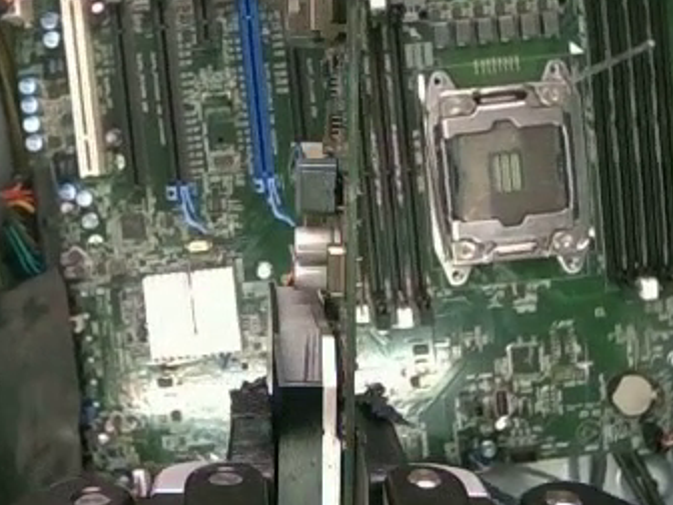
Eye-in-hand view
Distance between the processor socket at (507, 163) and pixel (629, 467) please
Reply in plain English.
~16.9 centimeters
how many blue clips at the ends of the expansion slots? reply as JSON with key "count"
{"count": 2}
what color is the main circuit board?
green
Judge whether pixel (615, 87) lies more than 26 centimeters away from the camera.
yes
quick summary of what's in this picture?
A computer motherboard seen from above, with expansion slots, a heatsink and a processor socket, and dark gripper parts along the bottom edge.
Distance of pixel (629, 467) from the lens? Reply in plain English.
Close to 42.2 centimeters.
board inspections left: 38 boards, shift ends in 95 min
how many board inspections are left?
38 boards
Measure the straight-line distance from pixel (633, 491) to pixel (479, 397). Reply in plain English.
roughly 9.6 centimeters
